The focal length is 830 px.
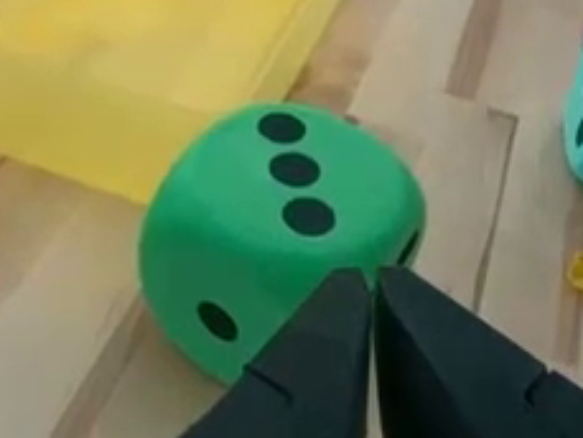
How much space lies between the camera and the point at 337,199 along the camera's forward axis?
265 millimetres

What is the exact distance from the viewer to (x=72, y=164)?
1.160 ft

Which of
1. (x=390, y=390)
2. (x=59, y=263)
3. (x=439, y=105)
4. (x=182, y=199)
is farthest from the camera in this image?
(x=439, y=105)

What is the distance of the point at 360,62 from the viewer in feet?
1.50

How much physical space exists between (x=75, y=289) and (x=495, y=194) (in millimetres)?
199

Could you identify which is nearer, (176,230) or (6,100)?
(176,230)

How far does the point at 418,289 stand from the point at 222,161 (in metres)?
0.18

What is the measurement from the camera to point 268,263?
251mm

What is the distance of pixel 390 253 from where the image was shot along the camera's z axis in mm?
267

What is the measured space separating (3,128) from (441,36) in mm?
262

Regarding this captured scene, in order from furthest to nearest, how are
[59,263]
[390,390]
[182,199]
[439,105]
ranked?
1. [439,105]
2. [59,263]
3. [182,199]
4. [390,390]

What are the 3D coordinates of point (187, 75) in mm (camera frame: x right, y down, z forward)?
(-54, -75, 425)

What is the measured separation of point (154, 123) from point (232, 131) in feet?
0.17

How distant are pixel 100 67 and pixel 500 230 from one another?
0.701 ft

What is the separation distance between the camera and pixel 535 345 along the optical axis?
33.6 centimetres

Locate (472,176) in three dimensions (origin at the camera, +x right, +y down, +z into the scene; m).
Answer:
(0.088, -0.021, 0.402)

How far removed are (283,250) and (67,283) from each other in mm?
113

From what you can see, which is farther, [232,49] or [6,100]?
[232,49]

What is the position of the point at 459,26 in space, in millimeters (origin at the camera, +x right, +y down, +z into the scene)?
(103, -118, 497)

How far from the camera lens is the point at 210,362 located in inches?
11.64

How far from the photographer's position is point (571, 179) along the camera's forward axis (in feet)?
1.35

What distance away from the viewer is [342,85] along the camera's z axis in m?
0.44
